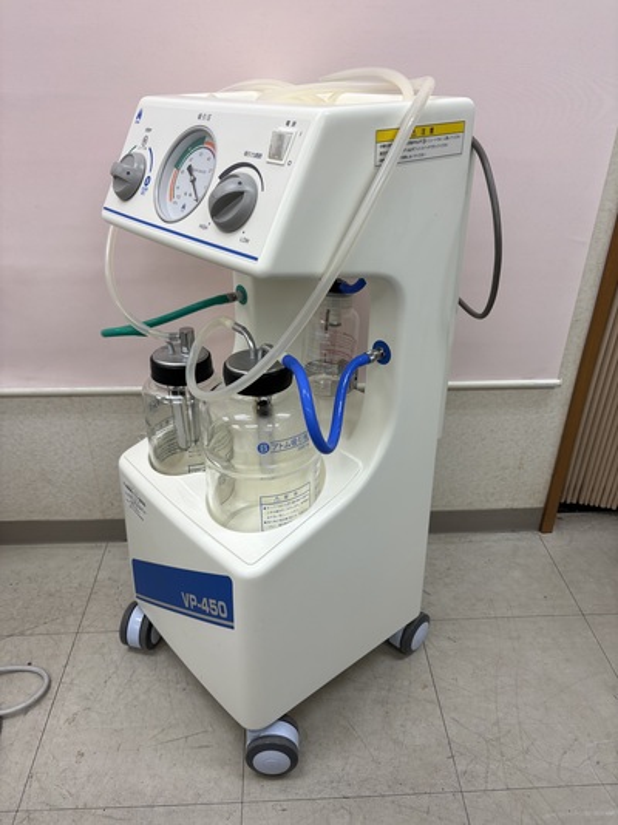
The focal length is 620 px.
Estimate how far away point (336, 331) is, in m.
0.85
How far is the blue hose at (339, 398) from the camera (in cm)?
77.9
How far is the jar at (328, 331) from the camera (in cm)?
88.8
